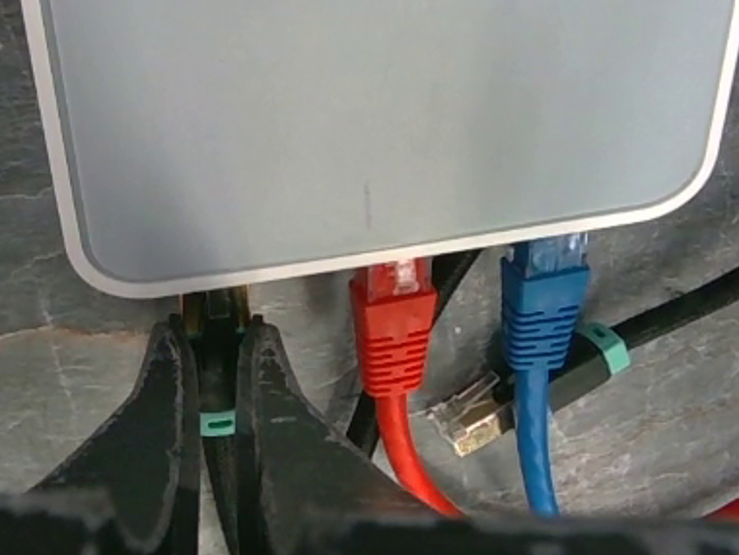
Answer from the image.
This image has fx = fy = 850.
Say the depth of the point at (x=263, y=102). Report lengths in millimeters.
The camera is 114 millimeters from the point at (x=263, y=102).

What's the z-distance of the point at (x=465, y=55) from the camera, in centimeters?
Depth: 12.0 centimeters.

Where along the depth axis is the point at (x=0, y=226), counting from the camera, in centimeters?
I'd estimate 13.3 centimeters.

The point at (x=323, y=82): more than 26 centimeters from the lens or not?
Nope

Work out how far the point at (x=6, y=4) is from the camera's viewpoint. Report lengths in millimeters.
119 millimeters.

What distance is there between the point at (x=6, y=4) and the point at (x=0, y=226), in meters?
Best guess: 0.037 meters.

